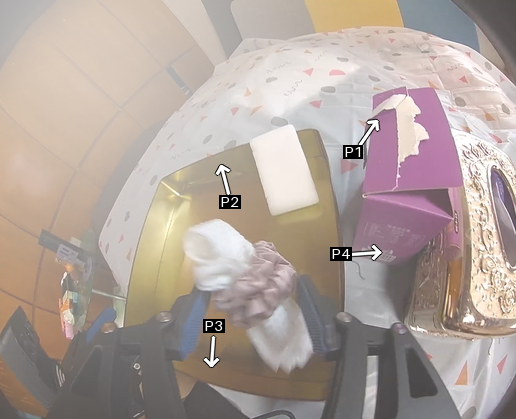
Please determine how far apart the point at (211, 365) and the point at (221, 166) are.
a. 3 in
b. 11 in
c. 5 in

b.

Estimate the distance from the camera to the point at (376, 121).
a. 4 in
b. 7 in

a.

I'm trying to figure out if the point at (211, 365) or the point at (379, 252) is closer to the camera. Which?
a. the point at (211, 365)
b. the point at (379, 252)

b.

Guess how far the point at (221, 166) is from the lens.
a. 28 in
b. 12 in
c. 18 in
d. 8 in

b.

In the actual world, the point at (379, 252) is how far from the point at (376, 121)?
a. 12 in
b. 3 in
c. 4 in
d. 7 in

c.

